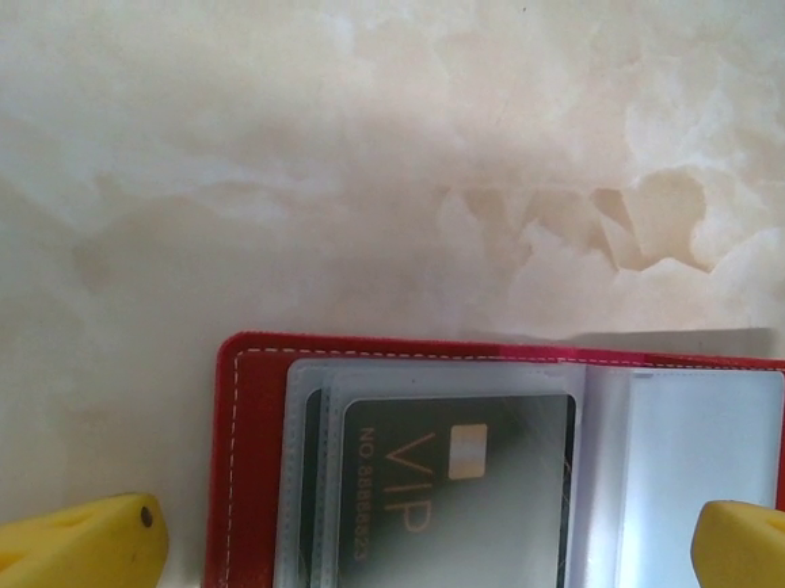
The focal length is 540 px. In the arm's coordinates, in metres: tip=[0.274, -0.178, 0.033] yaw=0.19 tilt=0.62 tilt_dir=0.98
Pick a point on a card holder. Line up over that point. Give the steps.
Card holder: at (251, 488)
Going straight down, the gripper lands at: (408, 507)
Gap right in the image ≈ -0.027 m
Gap up in the image ≈ 0.005 m
Image right, in the arm's axes = (cos(yaw), sin(yaw)) = (cos(0.19), sin(0.19)) = (0.982, 0.189)
Image up, in the arm's axes = (-sin(yaw), cos(yaw)) = (-0.189, 0.982)
Move = gap right · image right + gap up · image up = -0.027 · (0.982, 0.189) + 0.005 · (-0.189, 0.982) = (-0.027, 0.000) m
Target = tip + move = (0.274, -0.178) + (-0.027, 0.000) = (0.247, -0.178) m
Distance to move = √((-0.027)² + 0.000²) = 0.027 m
Lined up already (within 0.02 m)? 0.027 ≥ 0.02, so no
